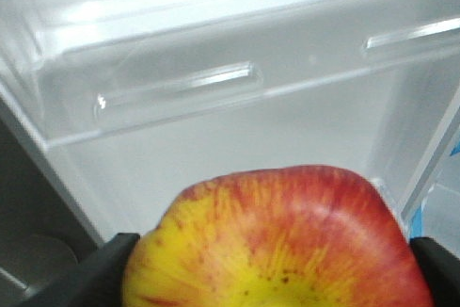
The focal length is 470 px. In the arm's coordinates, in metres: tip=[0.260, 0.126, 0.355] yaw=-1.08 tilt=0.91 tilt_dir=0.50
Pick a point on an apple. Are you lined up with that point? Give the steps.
Apple: at (275, 281)
Spot straight below the gripper: (281, 270)
Error right in the picture ~ -0.002 m
Error up in the picture ~ -0.010 m
Picture right, in the arm's axes = (cos(yaw), sin(yaw)) = (cos(-1.08), sin(-1.08)) = (0.471, -0.882)
Picture up, in the arm's axes = (-sin(yaw), cos(yaw)) = (0.882, 0.471)
Move = error right * picture right + error up * picture up = -0.002 * (0.471, -0.882) + (-0.010) * (0.882, 0.471) = (-0.010, -0.003) m
New position = tip + move = (0.260, 0.126) + (-0.010, -0.003) = (0.250, 0.123) m
Length of the move = sqrt((-0.010)**2 + (-0.003)**2) = 0.010 m
Lined up (within 0.02 m)? 0.010 < 0.02, so yes
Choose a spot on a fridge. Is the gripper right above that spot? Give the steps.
Fridge: at (150, 69)
Spot straight below the gripper: (281, 270)
Error right in the picture ~ -0.066 m
Error up in the picture ~ 0.122 m
Picture right, in the arm's axes = (cos(yaw), sin(yaw)) = (cos(-1.08), sin(-1.08)) = (0.471, -0.882)
Picture up, in the arm's axes = (-sin(yaw), cos(yaw)) = (0.882, 0.471)
Move = error right * picture right + error up * picture up = -0.066 * (0.471, -0.882) + 0.122 * (0.882, 0.471) = (0.077, 0.116) m
New position = tip + move = (0.260, 0.126) + (0.077, 0.116) = (0.337, 0.242) m
Length of the move = sqrt(0.077**2 + 0.116**2) = 0.139 m
Lined up (within 0.02 m)? 0.139 >= 0.02, so no
